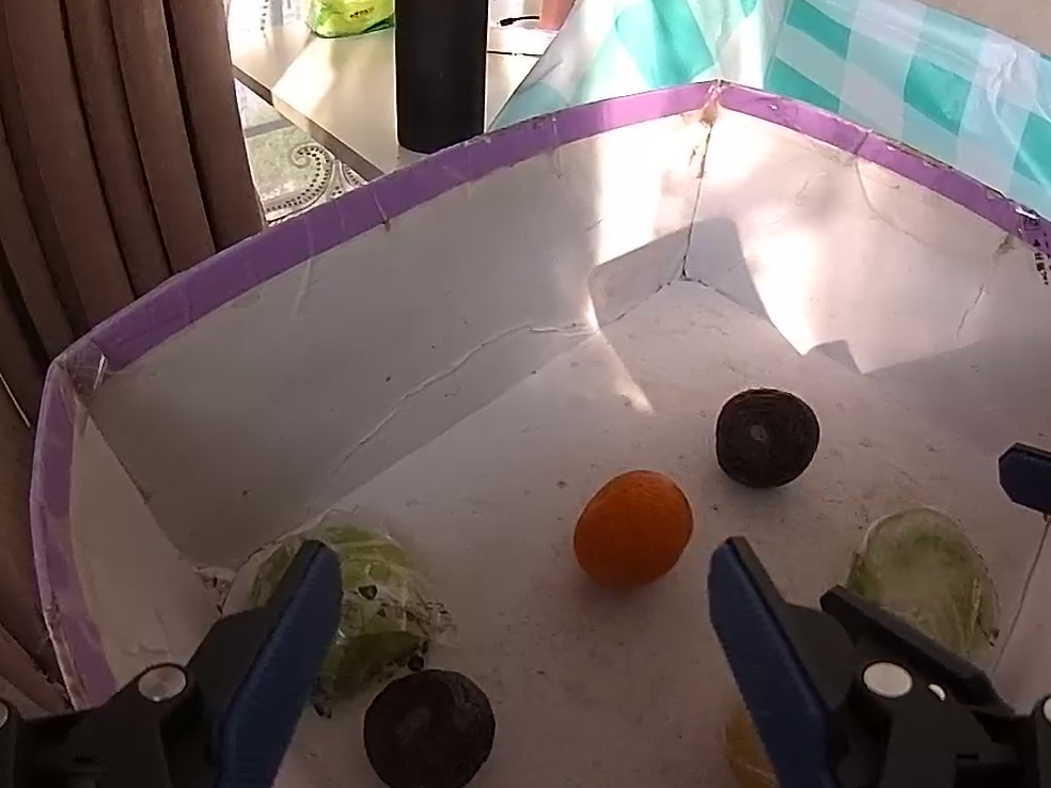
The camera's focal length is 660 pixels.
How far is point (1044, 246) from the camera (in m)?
0.213
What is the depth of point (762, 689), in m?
0.083
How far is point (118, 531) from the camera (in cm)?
13.9
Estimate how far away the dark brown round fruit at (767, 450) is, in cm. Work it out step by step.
Actual size: about 3.9 cm
Edge pixels: (767, 389), (767, 487)
Size in pixels = 487 - 389 = 98 px
Depth = focal length * actual size / size in pixels = 660 * 3.9 / 98 = 26.3 cm
